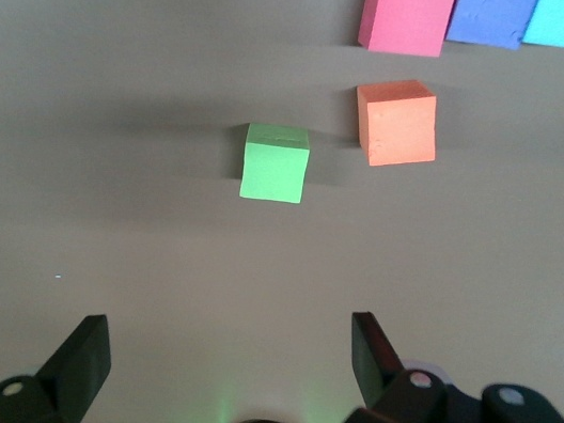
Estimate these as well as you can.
which direction does the green block located at column 276, row 150 need to be dragged to reach the orange block located at column 397, row 110, right or left? Return JSON. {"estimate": "right"}
To end up at the green block located at column 276, row 150, should the pink block located at column 407, row 9 be nudged left or right? Return JSON. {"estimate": "left"}
From what you can see, is the green block located at column 276, row 150 narrow enough to fit between fingers opened to 10 cm? Return JSON. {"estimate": true}
To land on the green block located at column 276, row 150, should the pink block located at column 407, row 9 move up or down on screen? Return JSON. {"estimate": "down"}
